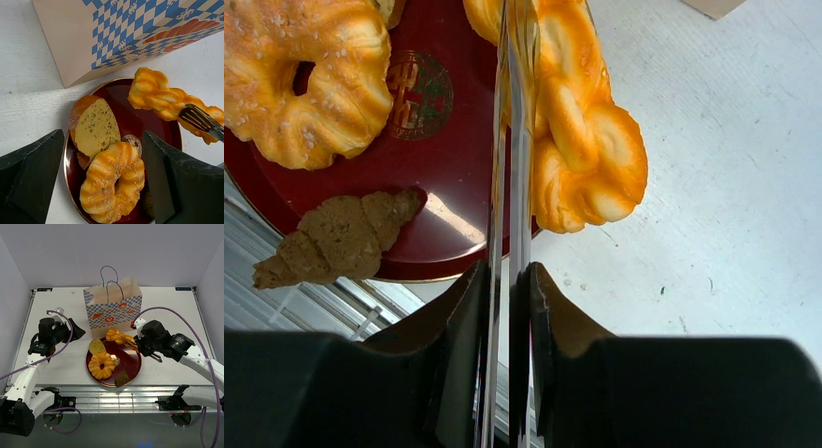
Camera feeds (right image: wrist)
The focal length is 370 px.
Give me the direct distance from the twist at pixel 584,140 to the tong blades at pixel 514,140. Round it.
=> 0.05 m
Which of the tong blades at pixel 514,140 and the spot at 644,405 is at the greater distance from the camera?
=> The tong blades at pixel 514,140
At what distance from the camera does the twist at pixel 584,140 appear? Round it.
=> 0.18 m
